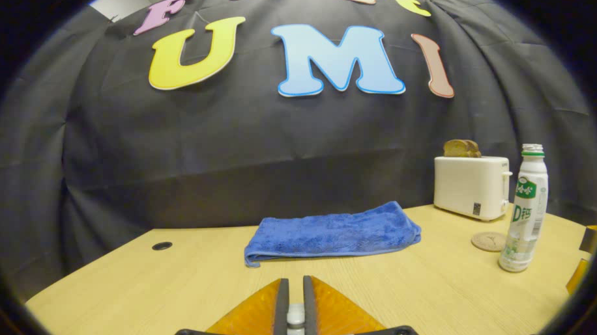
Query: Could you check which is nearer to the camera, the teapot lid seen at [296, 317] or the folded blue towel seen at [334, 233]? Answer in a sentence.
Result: It's the teapot lid.
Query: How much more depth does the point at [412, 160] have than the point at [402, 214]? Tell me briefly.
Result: Roughly 13.4 cm farther from the camera.
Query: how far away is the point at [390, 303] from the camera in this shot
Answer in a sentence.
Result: I'd say 19.0 cm.
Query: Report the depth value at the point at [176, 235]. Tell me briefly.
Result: 52.6 cm or so.
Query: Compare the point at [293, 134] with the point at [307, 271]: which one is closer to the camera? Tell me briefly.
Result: The point at [307, 271], it seems.
